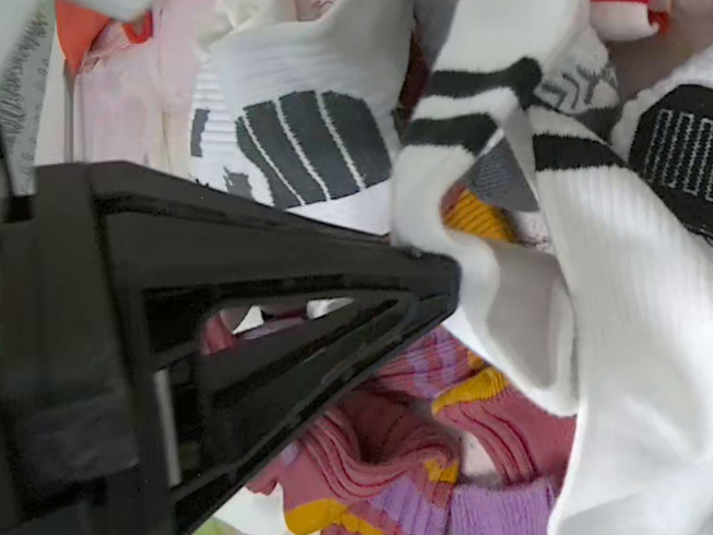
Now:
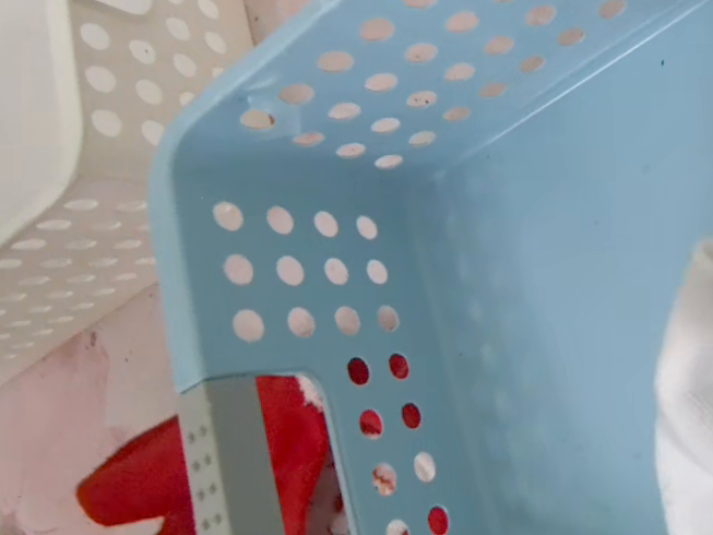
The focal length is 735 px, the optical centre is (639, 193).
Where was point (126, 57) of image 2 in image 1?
out of view
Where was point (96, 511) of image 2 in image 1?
out of view
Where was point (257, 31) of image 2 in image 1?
out of view
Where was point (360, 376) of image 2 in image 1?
out of view
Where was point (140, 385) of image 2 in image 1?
out of view
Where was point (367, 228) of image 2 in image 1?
out of view
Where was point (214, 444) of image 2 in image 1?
out of view
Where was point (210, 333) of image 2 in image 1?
out of view
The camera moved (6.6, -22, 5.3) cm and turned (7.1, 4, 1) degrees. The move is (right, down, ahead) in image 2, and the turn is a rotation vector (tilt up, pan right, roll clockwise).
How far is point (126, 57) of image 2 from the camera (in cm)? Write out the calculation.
Same point in image 1: out of view, so can't triangulate
Estimated depth ~ 23.9 cm
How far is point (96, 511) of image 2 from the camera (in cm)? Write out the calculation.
Same point in image 1: out of view, so can't triangulate
Estimated depth ~ 24.5 cm
